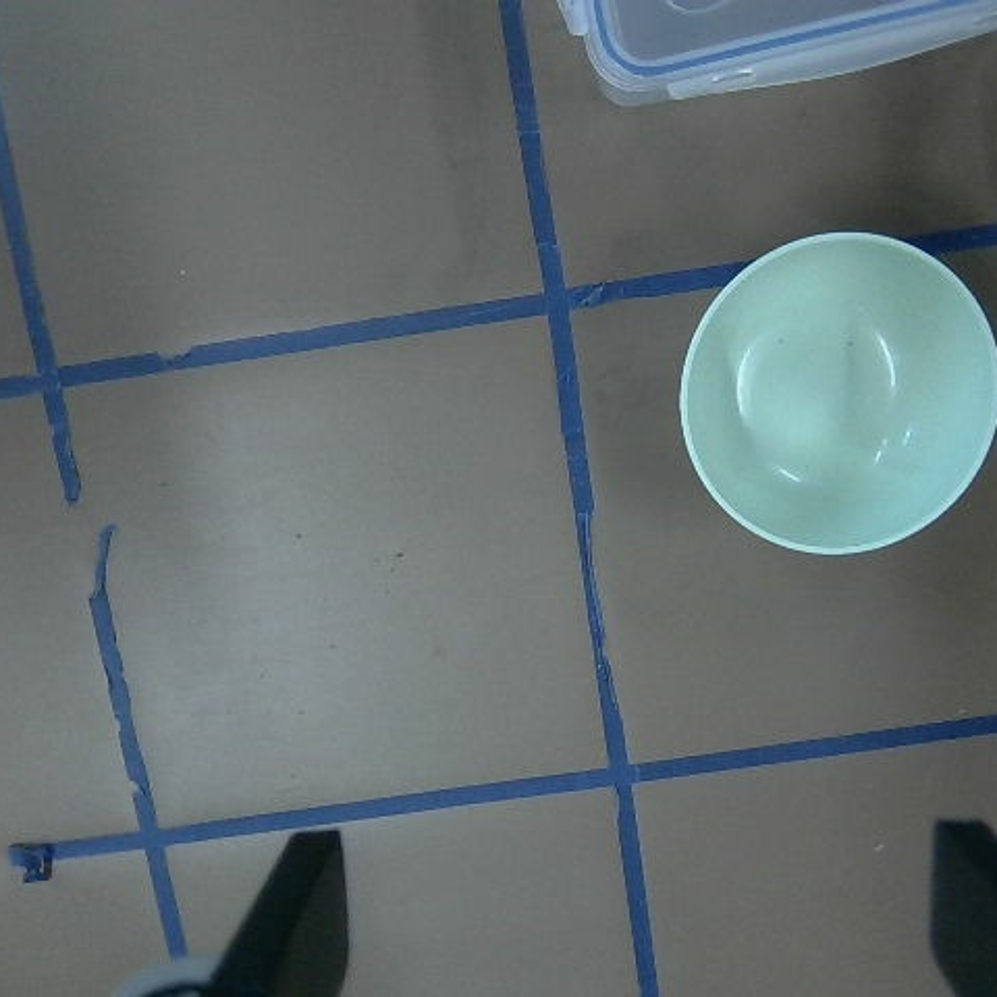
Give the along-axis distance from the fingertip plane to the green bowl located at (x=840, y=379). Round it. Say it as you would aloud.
thirty-one centimetres
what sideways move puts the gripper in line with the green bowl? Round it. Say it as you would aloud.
twelve centimetres to the right
